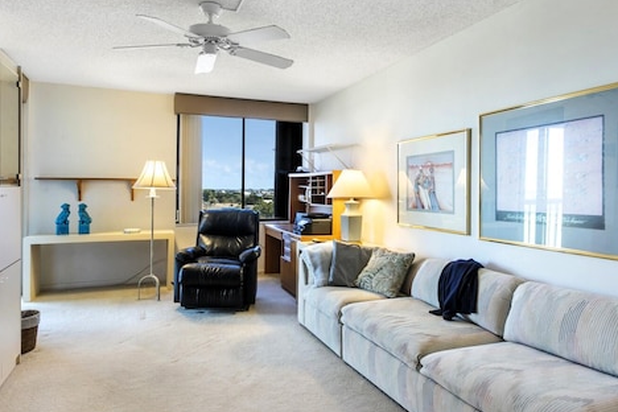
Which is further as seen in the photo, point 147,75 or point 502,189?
point 147,75

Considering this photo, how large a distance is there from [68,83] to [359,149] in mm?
3633

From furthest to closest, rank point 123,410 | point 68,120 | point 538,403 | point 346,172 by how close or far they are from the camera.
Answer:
point 68,120
point 346,172
point 123,410
point 538,403

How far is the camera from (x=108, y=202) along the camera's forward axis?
553 centimetres

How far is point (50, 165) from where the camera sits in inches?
208

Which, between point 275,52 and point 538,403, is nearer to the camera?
point 538,403

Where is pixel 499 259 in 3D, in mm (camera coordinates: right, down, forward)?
(1322, 370, 3013)

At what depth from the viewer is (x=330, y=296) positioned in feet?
11.3

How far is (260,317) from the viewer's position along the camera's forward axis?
4280 millimetres

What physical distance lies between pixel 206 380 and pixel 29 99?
4.25 metres

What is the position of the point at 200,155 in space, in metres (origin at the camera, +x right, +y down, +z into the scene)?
(-1.53, -0.72, 6.04)

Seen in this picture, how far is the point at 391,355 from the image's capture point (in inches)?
102

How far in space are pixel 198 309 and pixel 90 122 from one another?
2.83 metres

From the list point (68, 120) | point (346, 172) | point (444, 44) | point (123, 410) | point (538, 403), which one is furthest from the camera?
point (68, 120)

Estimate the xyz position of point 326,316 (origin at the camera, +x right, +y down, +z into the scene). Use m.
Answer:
(0.14, 0.87, 3.44)

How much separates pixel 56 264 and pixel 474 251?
482 cm

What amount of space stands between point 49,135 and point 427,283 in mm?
4755

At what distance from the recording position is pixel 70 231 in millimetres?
5315

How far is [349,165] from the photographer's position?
17.0 ft

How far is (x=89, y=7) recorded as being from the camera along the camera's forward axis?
9.66ft

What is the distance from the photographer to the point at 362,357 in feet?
9.57

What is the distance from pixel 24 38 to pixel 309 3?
2505 millimetres

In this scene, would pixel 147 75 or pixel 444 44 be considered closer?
pixel 444 44
